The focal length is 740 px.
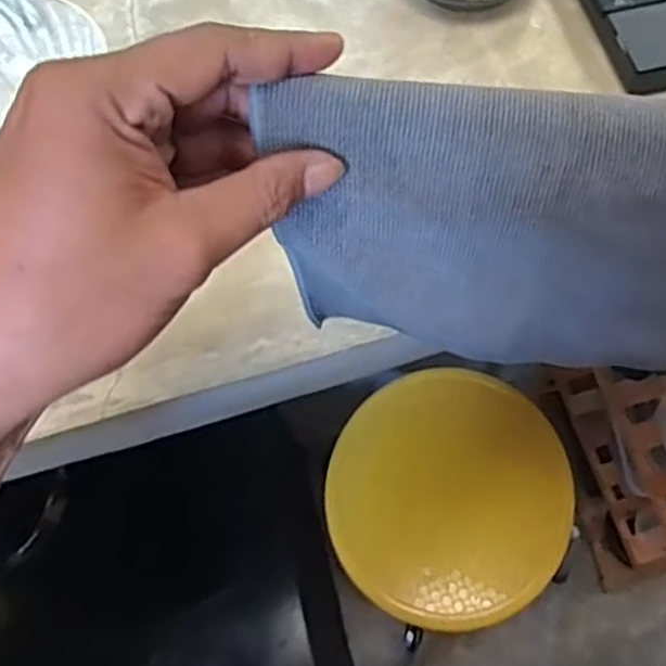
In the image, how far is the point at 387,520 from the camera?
100.0 cm

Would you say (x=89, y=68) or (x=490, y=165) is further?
(x=490, y=165)

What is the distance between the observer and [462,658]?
1.356m

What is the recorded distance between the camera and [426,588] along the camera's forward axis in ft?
3.172

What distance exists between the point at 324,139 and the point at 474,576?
0.825m

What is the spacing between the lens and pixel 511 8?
1.614 ft

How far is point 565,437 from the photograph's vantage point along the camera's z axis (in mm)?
1388

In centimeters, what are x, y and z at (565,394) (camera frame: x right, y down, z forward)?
(40.3, 9.7, 126.6)

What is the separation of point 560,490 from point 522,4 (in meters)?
0.652

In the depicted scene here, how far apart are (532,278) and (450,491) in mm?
728

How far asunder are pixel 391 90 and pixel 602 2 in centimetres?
29.9

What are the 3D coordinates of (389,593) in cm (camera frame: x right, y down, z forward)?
(7.9, 31.0, 98.4)

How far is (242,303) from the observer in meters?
0.436

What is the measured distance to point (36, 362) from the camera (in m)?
0.213

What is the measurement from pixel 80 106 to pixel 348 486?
33.67 inches

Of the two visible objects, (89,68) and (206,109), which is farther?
(206,109)

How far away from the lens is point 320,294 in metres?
0.343

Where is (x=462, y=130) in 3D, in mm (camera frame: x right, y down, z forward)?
(45, -70, 244)

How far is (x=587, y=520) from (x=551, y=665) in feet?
0.791

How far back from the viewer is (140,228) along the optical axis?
213mm
